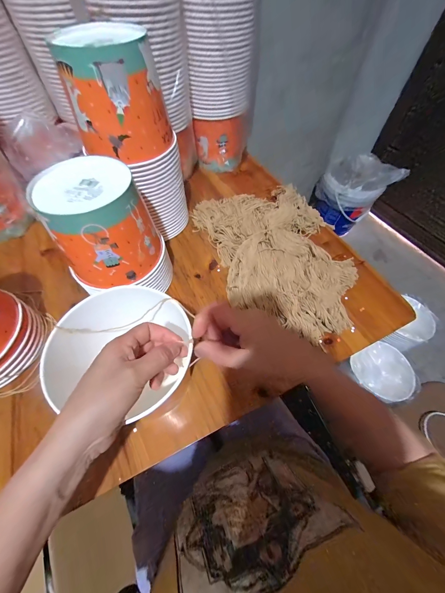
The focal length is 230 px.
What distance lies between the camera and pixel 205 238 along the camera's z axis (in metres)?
0.536

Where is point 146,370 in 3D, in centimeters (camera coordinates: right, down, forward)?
(-6.9, 6.7, 21.0)

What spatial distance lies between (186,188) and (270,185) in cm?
23.7

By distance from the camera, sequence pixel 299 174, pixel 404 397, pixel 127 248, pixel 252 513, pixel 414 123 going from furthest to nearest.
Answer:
1. pixel 299 174
2. pixel 414 123
3. pixel 404 397
4. pixel 127 248
5. pixel 252 513

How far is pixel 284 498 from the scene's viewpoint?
0.882ft

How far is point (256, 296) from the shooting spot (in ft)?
1.418

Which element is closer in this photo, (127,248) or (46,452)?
(46,452)

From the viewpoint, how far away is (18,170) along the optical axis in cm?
50.5

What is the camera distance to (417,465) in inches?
9.97

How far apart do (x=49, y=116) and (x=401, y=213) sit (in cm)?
170.8

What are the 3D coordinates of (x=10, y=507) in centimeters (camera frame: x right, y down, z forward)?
(-14.6, 14.6, 16.1)

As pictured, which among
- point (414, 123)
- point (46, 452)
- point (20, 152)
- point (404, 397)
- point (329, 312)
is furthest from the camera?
point (414, 123)

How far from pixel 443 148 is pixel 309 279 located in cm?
115.9

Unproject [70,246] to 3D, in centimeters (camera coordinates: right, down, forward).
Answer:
(-20.6, -6.8, 31.4)

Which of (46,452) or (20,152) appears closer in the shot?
(46,452)

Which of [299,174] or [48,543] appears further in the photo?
[299,174]

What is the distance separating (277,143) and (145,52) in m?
1.238

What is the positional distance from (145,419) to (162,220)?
0.369 metres

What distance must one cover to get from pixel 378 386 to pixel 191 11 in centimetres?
92.7

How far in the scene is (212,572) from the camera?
0.199 m

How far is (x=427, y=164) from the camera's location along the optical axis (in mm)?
1123

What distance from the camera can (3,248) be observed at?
51.5cm

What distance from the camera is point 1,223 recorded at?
1.681 feet
